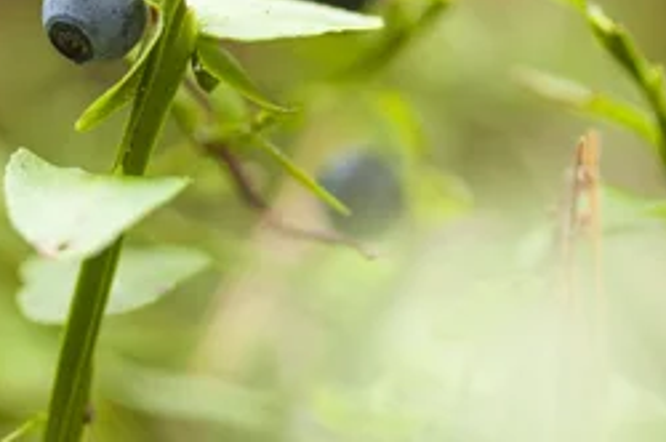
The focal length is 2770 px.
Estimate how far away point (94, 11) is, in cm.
20.3
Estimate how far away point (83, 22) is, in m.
0.203
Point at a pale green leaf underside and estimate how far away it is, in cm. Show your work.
Position in the image: (78, 206)
Edges: (9, 206), (187, 185)
Apparent size = sqrt((187 - 9)**2 + (206 - 185)**2) = 179 px
True size ~ 1.3 cm
Depth = focal length * true size / apparent size = 2770 * 1.3 / 179 = 20.1 cm
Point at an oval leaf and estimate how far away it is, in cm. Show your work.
Position in the image: (270, 17)
Edges: (190, 6), (382, 25)
Apparent size = sqrt((382 - 190)**2 + (25 - 6)**2) = 193 px
True size ~ 1.4 cm
Depth = focal length * true size / apparent size = 2770 * 1.4 / 193 = 20.1 cm
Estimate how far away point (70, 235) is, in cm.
18.9
